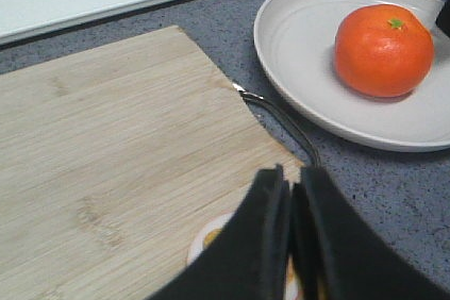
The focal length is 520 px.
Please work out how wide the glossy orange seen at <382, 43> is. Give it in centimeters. Just about 7.0 centimeters.
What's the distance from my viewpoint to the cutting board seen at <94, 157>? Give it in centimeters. Close to 29.4 centimeters.
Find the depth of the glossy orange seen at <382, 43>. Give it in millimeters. Roughly 358 millimeters.
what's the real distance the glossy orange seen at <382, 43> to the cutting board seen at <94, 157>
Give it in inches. It's about 7.8 inches.
